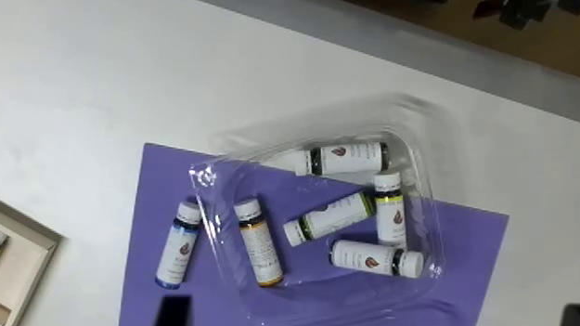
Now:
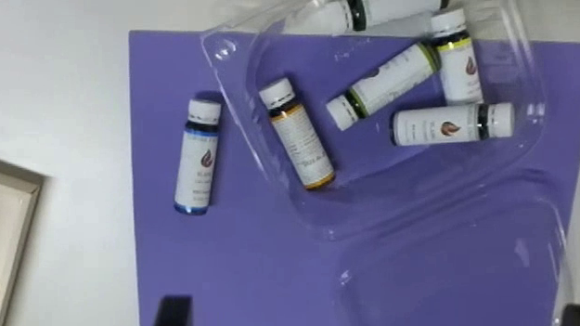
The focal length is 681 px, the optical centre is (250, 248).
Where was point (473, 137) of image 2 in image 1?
[388, 273]
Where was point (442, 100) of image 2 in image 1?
[374, 238]
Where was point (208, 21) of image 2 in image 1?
[205, 146]
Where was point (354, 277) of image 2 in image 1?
out of view
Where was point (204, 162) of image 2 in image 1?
[182, 251]
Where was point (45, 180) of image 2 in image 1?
[62, 241]
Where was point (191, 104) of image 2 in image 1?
[180, 206]
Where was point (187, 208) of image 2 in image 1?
[164, 283]
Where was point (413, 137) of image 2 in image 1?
[344, 262]
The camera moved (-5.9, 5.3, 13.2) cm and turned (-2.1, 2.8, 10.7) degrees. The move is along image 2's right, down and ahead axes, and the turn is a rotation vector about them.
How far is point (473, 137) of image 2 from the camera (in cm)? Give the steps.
Same point in image 1: (388, 273)
Lens distortion: small
Without the rotation = (388, 273) rotated by (2.1, -2.8, -10.7) degrees = (354, 225)
Shift in x = 354 - 473 = -119 px
Pixels from centre = 354 - 250 = 104 px
Depth = (focal length * move right - pixels from centre * move ahead) / shift = (681 * (-5.9) - 104 * 13.2) / (-119) = (-4017.9 - 1372.8) / (-119) = -5390.7 / (-119) = 45.3 cm
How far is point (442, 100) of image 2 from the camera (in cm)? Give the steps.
Same point in image 1: (374, 238)
Lens distortion: small
Without the rotation = (374, 238) rotated by (2.1, -2.8, -10.7) degrees = (334, 194)
Shift in x = 334 - 442 = -108 px
Pixels from centre = 334 - 250 = 84 px
Depth = (focal length * move right - pixels from centre * move ahead) / shift = (681 * (-5.9) - 84 * 13.2) / (-108) = (-4017.9 - 1108.8) / (-108) = -5126.7 / (-108) = 47.5 cm
